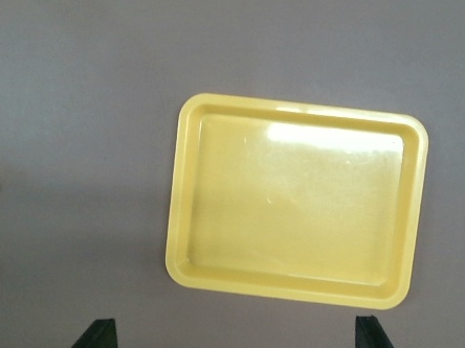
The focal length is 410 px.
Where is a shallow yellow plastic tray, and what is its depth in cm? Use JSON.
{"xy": [296, 196], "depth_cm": 56.7}
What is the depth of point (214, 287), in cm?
54.8
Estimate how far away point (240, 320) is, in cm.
57.8
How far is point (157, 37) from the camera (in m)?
0.561
